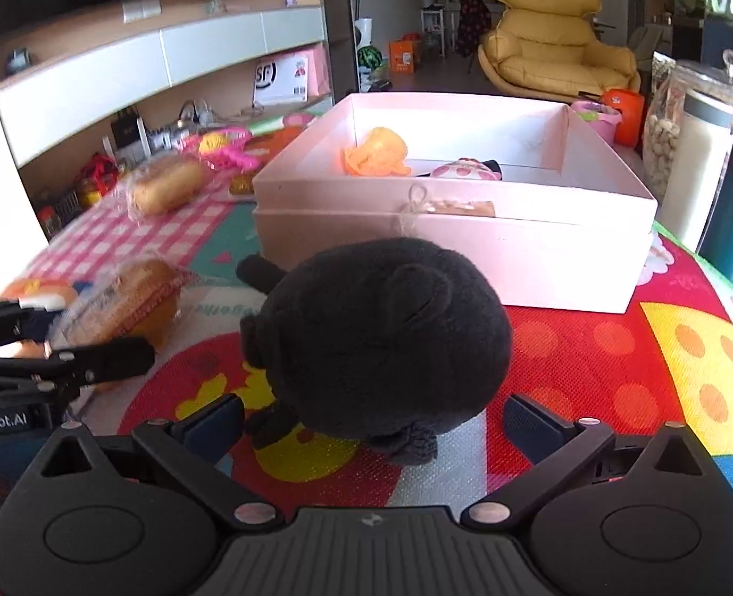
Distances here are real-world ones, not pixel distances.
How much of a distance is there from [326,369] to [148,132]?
1568mm

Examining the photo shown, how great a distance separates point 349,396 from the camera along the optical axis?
104 mm

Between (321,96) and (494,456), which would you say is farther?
(321,96)

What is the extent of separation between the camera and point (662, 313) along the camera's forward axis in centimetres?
17.8

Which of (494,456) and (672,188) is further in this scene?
(672,188)

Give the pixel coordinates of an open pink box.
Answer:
(452, 242)

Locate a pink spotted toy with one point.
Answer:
(466, 170)

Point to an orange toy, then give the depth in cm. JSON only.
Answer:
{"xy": [378, 151], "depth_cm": 30.8}

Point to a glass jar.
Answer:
(661,140)

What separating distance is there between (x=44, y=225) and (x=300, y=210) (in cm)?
99.8

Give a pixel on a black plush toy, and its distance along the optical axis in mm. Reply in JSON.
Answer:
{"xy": [389, 338], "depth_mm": 103}

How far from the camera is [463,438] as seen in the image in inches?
5.63

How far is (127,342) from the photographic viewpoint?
0.522 feet

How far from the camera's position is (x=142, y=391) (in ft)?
0.568

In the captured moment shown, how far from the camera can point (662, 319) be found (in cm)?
17.5

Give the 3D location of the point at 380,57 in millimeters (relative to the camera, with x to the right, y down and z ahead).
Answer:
(86, -1630, 2344)

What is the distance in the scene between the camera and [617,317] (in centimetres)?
17.9

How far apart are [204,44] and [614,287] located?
4.669 ft

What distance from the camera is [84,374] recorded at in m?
0.134

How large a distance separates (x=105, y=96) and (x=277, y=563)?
1180mm

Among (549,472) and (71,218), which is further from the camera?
(71,218)

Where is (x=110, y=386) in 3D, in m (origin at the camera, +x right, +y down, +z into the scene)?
(-0.134, 0.046, 0.174)
